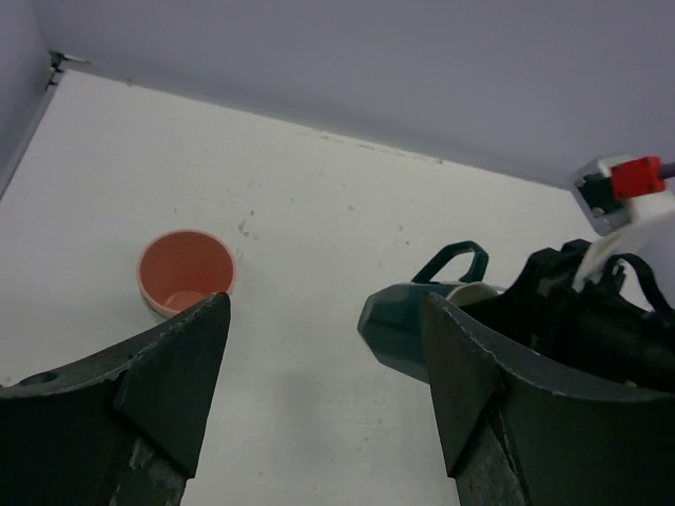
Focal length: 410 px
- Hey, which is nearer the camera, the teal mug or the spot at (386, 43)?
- The teal mug
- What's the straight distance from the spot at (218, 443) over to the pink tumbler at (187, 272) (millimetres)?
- ~196 millimetres
